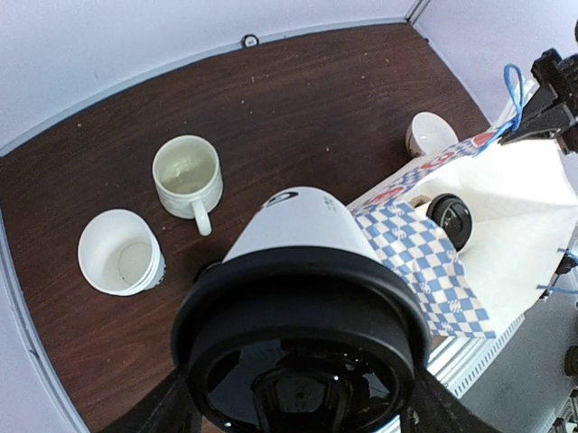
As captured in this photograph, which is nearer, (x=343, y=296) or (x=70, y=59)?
(x=343, y=296)

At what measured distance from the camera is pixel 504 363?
1.665ft

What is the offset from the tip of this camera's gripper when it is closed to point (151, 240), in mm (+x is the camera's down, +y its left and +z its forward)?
(-38, 151, 195)

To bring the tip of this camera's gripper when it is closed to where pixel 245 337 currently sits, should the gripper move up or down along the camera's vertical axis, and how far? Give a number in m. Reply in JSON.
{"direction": "up", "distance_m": 0.026}

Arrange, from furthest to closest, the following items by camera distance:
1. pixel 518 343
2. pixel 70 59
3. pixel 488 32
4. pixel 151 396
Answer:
1. pixel 488 32
2. pixel 518 343
3. pixel 70 59
4. pixel 151 396

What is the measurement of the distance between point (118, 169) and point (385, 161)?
478mm

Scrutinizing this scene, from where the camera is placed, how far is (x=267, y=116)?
52.4 cm

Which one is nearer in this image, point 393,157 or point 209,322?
point 209,322

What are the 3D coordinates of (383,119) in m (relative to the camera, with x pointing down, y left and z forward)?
(-0.219, -0.178, 0.587)

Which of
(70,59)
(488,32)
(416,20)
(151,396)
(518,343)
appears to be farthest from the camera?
(416,20)

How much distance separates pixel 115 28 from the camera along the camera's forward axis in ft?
1.211

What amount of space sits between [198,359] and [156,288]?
38.2 cm

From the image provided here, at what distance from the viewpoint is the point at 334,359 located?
74 mm

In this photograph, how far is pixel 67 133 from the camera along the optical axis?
0.426m

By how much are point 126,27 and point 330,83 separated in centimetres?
41.1

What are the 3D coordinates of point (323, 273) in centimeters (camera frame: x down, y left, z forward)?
(1.2, -0.7, 7.5)

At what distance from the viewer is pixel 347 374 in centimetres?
7.6

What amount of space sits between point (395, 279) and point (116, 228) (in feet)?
0.981

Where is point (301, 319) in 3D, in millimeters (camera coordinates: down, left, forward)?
(22, -1, 68)

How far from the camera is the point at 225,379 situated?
0.078 metres

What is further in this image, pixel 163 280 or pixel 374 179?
pixel 374 179

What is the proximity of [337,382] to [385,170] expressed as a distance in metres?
0.523

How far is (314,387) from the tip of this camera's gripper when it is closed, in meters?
0.020

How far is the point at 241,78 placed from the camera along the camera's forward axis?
1.751ft

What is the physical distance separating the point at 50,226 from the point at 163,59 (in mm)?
379

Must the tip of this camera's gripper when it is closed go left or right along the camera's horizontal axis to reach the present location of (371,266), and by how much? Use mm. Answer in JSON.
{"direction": "right", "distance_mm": 19}

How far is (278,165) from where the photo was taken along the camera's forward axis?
502 mm
